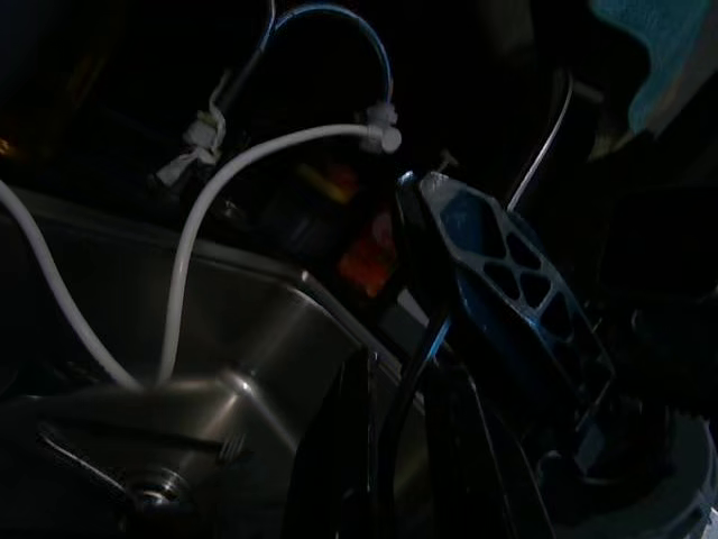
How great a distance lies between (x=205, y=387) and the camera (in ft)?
1.982

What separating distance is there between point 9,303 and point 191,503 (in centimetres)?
26.3

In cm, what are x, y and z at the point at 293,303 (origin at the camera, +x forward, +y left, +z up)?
(64.9, 10.1, -4.9)

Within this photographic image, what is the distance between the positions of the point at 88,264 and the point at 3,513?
207 mm

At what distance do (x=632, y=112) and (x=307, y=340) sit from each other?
479mm

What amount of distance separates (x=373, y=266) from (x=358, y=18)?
1.237 ft

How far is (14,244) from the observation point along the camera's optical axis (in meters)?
0.354

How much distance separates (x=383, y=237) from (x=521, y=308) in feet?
2.114

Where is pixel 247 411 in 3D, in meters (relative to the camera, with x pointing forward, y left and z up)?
(0.624, 0.161, -0.195)

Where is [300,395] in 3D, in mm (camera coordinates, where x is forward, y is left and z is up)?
(644, 91, -179)

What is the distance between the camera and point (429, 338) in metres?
0.088

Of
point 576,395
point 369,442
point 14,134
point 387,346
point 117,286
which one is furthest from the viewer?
point 387,346

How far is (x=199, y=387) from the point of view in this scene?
596 mm

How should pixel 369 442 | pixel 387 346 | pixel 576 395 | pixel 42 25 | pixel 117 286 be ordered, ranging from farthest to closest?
1. pixel 387 346
2. pixel 117 286
3. pixel 42 25
4. pixel 576 395
5. pixel 369 442

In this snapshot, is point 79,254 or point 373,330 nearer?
point 79,254

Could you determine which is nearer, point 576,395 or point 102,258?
point 576,395

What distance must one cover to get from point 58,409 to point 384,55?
1.608 ft

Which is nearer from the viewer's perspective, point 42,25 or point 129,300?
point 42,25

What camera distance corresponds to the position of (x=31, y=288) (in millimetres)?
380

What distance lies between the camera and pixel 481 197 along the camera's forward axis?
3.87 inches

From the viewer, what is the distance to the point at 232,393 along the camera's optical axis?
0.626 meters

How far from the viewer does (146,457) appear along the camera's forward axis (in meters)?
0.483

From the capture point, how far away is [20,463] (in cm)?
39.6
